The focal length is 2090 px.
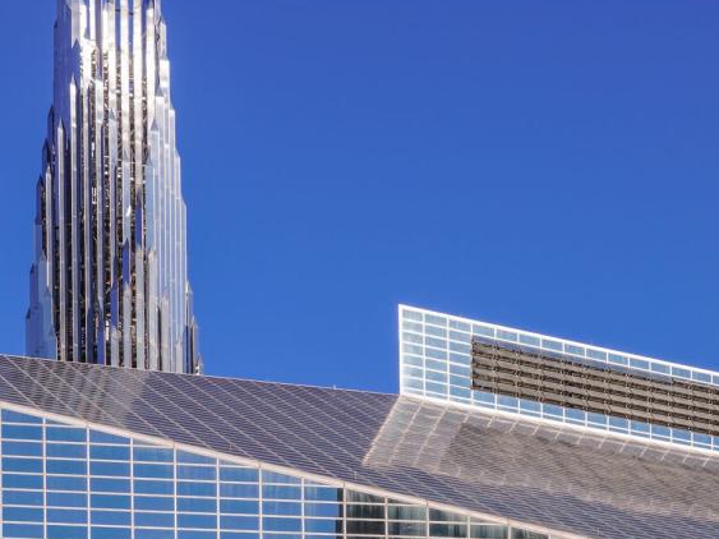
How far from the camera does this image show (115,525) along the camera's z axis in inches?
3113

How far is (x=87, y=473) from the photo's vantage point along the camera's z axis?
79.3 metres

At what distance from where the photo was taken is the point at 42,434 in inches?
3121

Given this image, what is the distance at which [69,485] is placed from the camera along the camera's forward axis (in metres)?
78.9

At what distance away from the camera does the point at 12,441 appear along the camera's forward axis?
78871 millimetres

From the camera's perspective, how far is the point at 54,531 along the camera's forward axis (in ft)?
257
